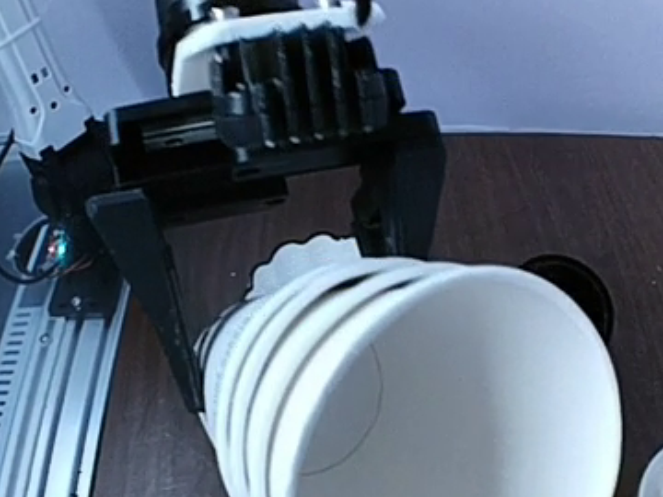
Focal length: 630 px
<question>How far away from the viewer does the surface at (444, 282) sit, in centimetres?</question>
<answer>11.1 cm</answer>
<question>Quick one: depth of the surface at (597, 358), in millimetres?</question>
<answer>124 mm</answer>
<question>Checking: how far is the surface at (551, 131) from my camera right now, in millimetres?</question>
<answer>718 mm</answer>
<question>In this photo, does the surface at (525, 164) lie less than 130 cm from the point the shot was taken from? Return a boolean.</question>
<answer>true</answer>
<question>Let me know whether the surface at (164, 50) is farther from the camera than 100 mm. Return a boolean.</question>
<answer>true</answer>
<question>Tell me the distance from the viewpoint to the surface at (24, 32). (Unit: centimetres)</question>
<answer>43.4 cm</answer>
